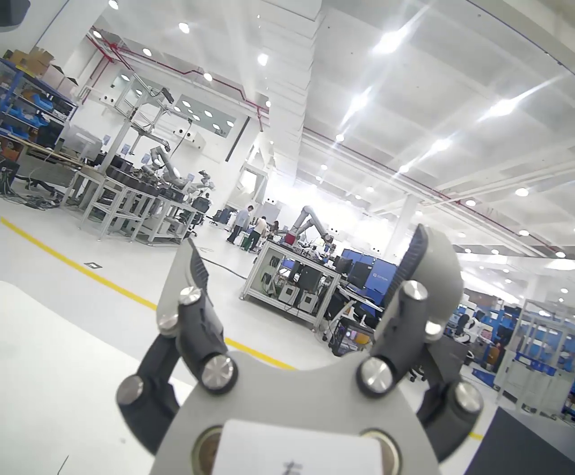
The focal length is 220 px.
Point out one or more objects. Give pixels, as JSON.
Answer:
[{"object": "blue cabinet panel", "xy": [381, 275]}, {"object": "white rectangular label", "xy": [294, 452]}]

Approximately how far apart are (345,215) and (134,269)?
5487 millimetres

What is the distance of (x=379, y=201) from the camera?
261.45 inches

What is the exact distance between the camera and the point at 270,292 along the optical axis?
345.5 cm

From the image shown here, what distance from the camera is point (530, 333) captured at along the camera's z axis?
12.879 feet

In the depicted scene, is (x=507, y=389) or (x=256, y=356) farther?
(x=507, y=389)

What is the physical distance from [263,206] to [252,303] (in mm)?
3508

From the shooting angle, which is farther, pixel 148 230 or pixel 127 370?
pixel 148 230

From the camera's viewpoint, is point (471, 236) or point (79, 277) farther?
point (471, 236)

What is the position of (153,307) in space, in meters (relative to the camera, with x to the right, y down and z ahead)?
(-1.304, 0.736, 1.908)

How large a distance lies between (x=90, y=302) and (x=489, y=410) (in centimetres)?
525.3

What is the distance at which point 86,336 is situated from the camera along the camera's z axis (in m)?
0.463

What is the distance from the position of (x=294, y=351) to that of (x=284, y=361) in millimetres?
345

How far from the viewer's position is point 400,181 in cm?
575.1

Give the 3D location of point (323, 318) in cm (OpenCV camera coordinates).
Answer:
(48.6, 151.8, 360.6)

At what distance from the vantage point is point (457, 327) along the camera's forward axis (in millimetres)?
4108

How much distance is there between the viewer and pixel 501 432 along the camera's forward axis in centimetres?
44.1

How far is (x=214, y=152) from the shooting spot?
610.4cm
